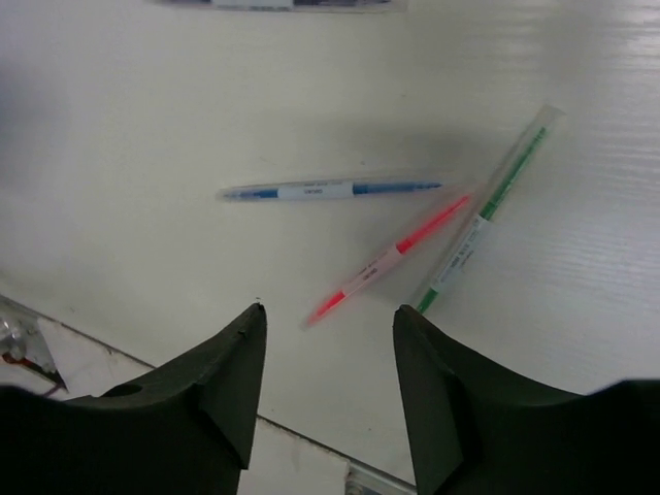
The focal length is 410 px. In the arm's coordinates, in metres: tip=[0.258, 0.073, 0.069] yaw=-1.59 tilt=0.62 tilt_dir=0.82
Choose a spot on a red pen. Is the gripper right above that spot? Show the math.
Red pen: pixel (390, 257)
Where the gripper would land: (405, 232)
Gap right in the image ~ -0.008 m
Gap up in the image ~ -0.016 m
Image right, in the arm's axes = (cos(yaw), sin(yaw)) = (cos(-1.59), sin(-1.59)) = (-0.019, -1.000)
Image up, in the arm's axes = (-sin(yaw), cos(yaw)) = (1.000, -0.019)
Move = gap right * image right + gap up * image up = -0.008 * (-0.019, -1.000) + (-0.016) * (1.000, -0.019) = (-0.016, 0.008) m
Target = tip + move = (0.258, 0.073) + (-0.016, 0.008) = (0.242, 0.081) m
Distance to move = sqrt((-0.016)**2 + 0.008**2) = 0.018 m
Lined up (within 0.02 m)? 0.018 < 0.02, so yes
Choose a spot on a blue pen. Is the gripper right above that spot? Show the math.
Blue pen: pixel (317, 190)
Where the gripper would land: (405, 232)
Gap right in the image ~ -0.052 m
Gap up in the image ~ 0.016 m
Image right, in the arm's axes = (cos(yaw), sin(yaw)) = (cos(-1.59), sin(-1.59)) = (-0.019, -1.000)
Image up, in the arm's axes = (-sin(yaw), cos(yaw)) = (1.000, -0.019)
Move = gap right * image right + gap up * image up = -0.052 * (-0.019, -1.000) + 0.016 * (1.000, -0.019) = (0.017, 0.052) m
Target = tip + move = (0.258, 0.073) + (0.017, 0.052) = (0.275, 0.125) m
Distance to move = sqrt(0.017**2 + 0.052**2) = 0.055 m
Lined up (within 0.02 m)? 0.055 >= 0.02, so no
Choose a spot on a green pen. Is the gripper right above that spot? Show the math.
Green pen: pixel (537, 131)
Where the gripper would land: (405, 232)
Gap right in the image ~ 0.054 m
Gap up in the image ~ 0.056 m
Image right, in the arm's axes = (cos(yaw), sin(yaw)) = (cos(-1.59), sin(-1.59)) = (-0.019, -1.000)
Image up, in the arm's axes = (-sin(yaw), cos(yaw)) = (1.000, -0.019)
Move = gap right * image right + gap up * image up = 0.054 * (-0.019, -1.000) + 0.056 * (1.000, -0.019) = (0.055, -0.055) m
Target = tip + move = (0.258, 0.073) + (0.055, -0.055) = (0.313, 0.018) m
Distance to move = sqrt(0.055**2 + (-0.055)**2) = 0.078 m
Lined up (within 0.02 m)? 0.078 >= 0.02, so no
